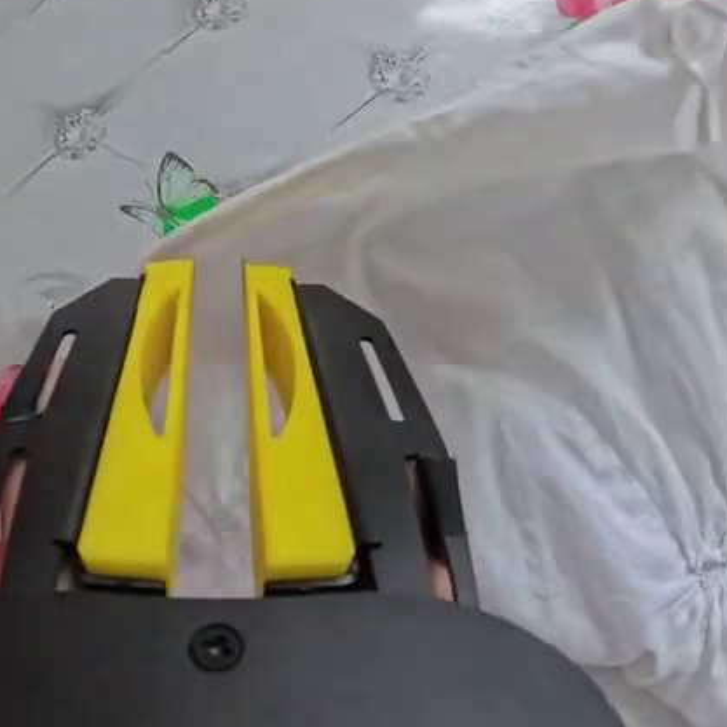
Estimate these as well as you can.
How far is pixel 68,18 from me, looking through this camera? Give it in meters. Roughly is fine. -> roughly 0.23 m
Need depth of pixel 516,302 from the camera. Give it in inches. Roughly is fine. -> roughly 10 in
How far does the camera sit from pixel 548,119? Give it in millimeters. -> roughly 254 mm
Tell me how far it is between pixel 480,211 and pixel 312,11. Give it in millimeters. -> roughly 155 mm
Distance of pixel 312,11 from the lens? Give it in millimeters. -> roughly 243 mm
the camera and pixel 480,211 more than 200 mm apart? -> yes
